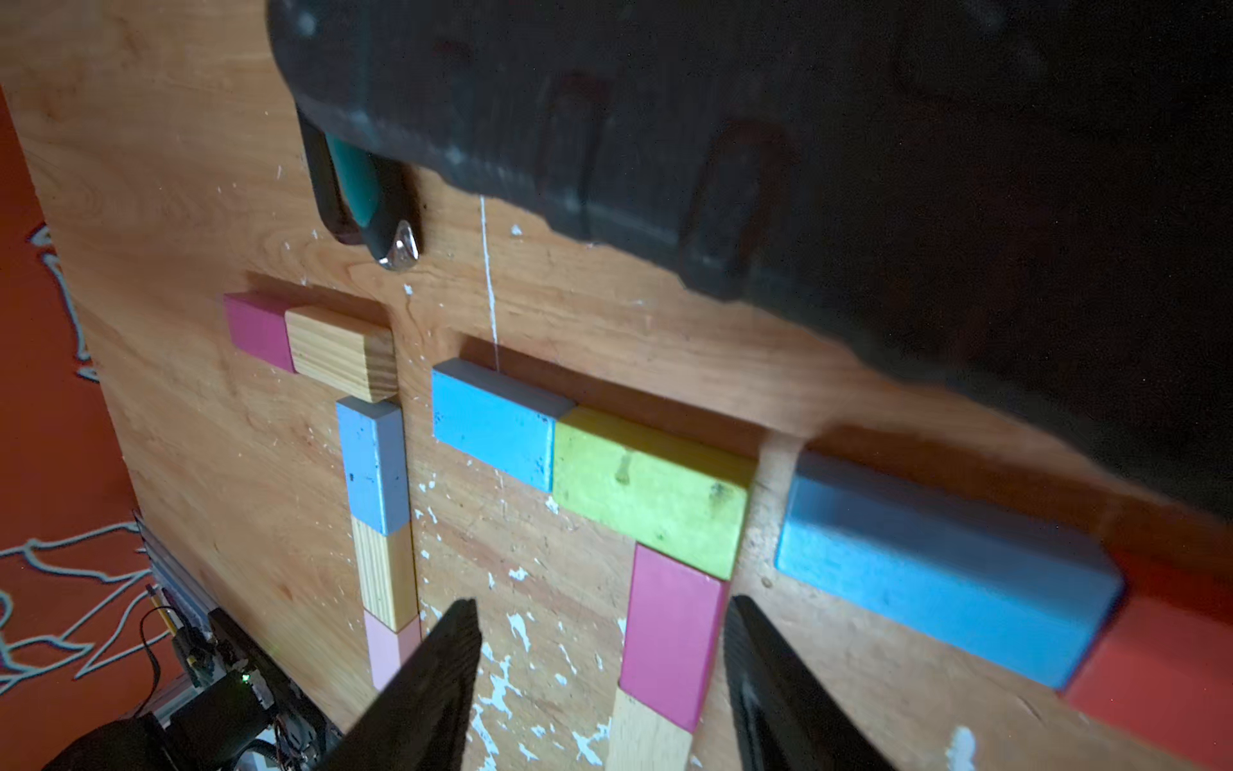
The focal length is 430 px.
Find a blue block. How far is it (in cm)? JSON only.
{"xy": [999, 582], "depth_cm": 9.2}
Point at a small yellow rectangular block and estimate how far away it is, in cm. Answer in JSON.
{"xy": [340, 346], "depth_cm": 19.3}
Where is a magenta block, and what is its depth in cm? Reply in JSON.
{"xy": [254, 311], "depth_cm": 22.5}
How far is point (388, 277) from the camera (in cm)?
18.7
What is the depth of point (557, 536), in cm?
17.5
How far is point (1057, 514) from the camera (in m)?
0.096
